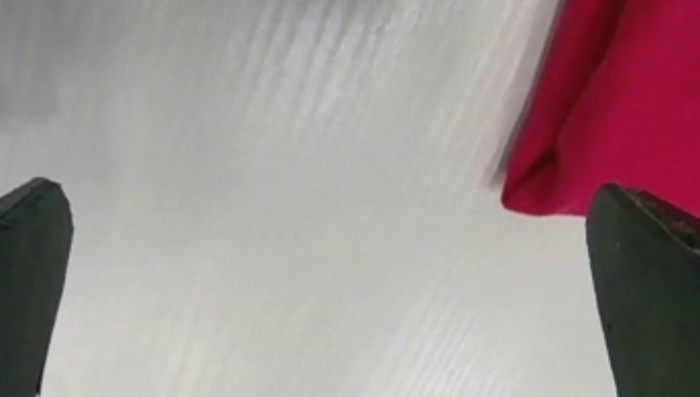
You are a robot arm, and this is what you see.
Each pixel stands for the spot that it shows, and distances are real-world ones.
1. Could you work out the distance between the spot at column 312, row 76 and the spot at column 501, row 68? No need to be exact. Don't use digits.
Five centimetres.
2. Give me the range from the camera to the spot at column 485, row 3. No need to be exact. Don't use digits.
Eighteen centimetres.
3. How far is the spot at column 361, row 341 from where the picture was taken? No need to be exact. Don't use digits.
Twenty-three centimetres.
4. Please give distance of the spot at column 485, row 3 from the spot at column 523, row 90. No need to be exact. Don't use digits.
Three centimetres.
5. What's the depth of the spot at column 501, row 68 in this frame? No need to be exact. Don't use digits.
Twenty centimetres.
6. depth of the spot at column 523, row 90
No need to be exact. Don't use digits.
Twenty centimetres.
